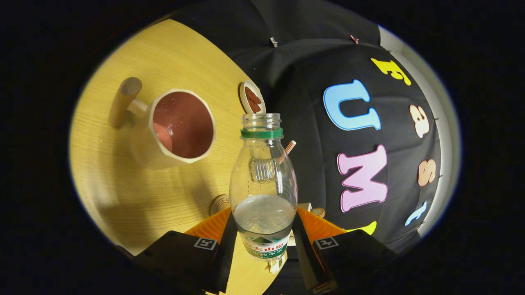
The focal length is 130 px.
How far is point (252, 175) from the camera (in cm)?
9.1
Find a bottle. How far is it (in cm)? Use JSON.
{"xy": [263, 184], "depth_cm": 9.0}
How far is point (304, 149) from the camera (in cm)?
64.9
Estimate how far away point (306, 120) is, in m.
0.649
